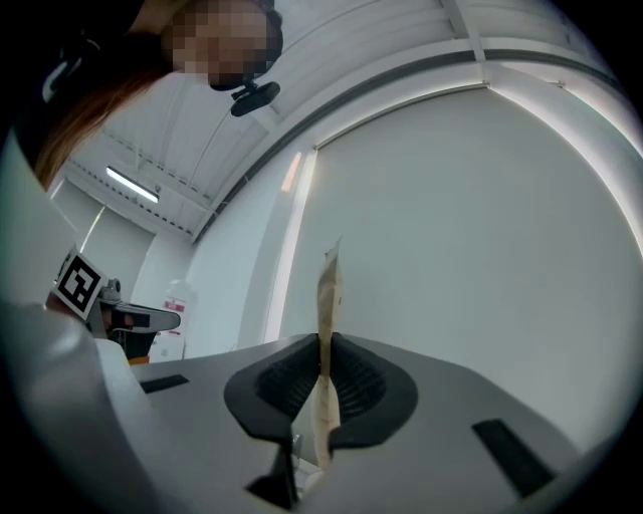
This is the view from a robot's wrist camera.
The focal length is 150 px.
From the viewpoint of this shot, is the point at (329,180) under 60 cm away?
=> Nope.
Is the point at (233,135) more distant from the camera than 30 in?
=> Yep.
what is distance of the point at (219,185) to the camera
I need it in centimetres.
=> Its depth is about 206.0 cm.
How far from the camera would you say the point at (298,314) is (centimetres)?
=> It's roughly 56.4 cm from the lens.
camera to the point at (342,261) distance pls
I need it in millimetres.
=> Depth: 556 mm.
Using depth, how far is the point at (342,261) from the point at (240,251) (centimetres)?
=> About 56.5 cm, straight-line.
